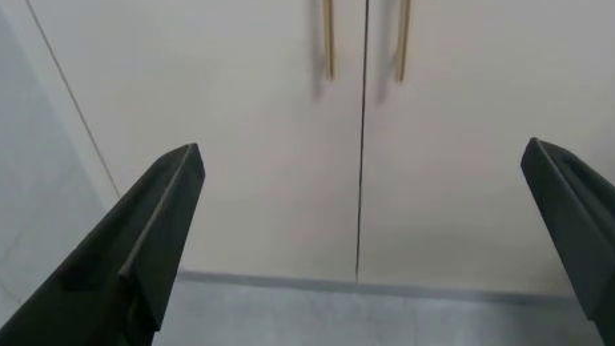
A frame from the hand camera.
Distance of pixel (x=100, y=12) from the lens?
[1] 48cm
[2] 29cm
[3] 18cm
[1]
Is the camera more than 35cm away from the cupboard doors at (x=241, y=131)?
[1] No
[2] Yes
[2]
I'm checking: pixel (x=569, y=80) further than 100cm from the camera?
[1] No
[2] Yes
[1]
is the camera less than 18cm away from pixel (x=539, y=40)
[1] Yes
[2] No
[2]
